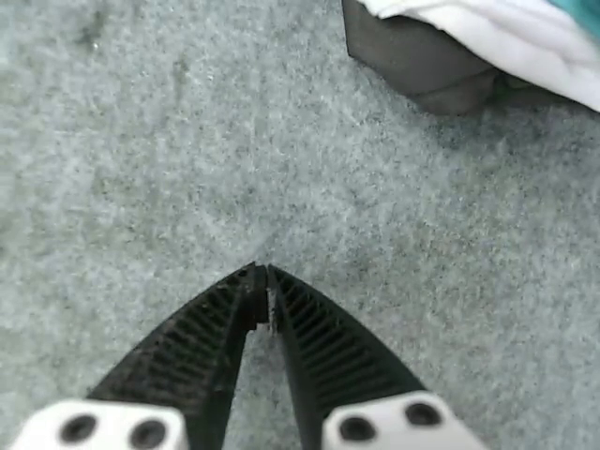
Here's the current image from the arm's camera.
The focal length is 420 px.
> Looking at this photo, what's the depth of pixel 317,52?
157 mm
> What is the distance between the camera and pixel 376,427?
74 mm
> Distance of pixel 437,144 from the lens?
162 mm
